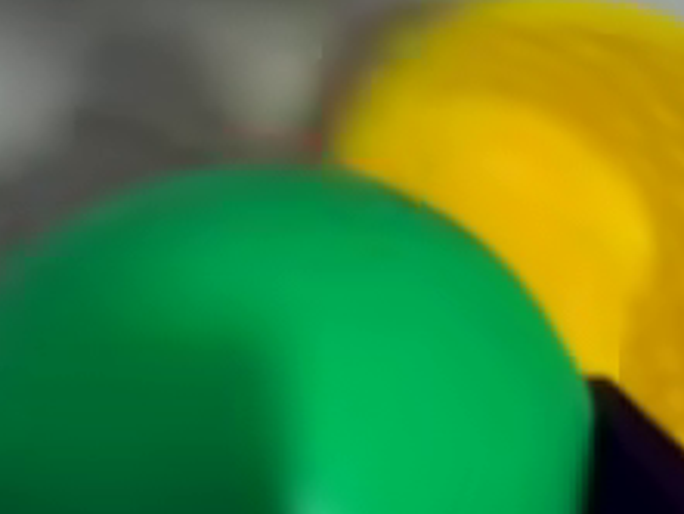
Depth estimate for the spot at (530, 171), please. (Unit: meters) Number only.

0.429

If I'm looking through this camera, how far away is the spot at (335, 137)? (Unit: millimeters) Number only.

415

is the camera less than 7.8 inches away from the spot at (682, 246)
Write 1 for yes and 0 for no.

0

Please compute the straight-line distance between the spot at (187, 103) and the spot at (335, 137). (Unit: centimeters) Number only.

5.3

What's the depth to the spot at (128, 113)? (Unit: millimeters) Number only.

397

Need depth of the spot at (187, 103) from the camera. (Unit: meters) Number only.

0.402

